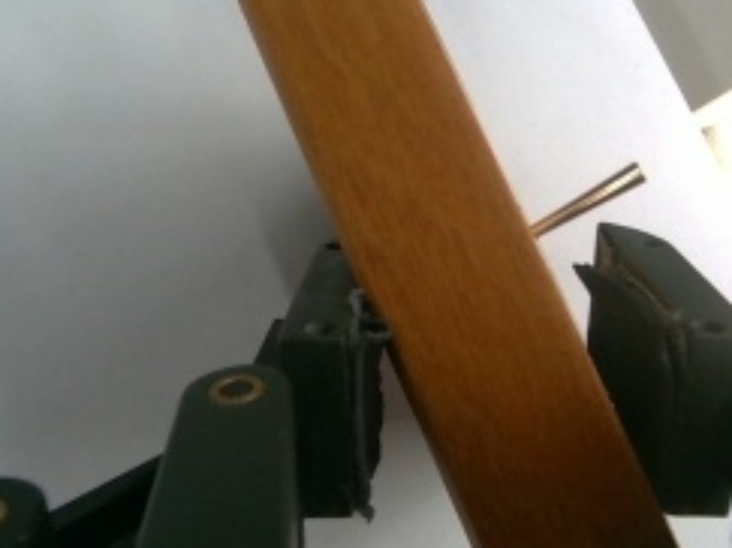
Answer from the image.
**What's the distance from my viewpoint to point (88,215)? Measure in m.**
0.161 metres.

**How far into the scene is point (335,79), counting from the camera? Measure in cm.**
8.7 centimetres.

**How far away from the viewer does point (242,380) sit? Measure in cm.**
7.3 centimetres.

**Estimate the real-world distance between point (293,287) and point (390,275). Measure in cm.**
10.8 centimetres.

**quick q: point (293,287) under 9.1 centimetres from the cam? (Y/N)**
N.

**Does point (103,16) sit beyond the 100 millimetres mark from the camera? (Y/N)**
Y.

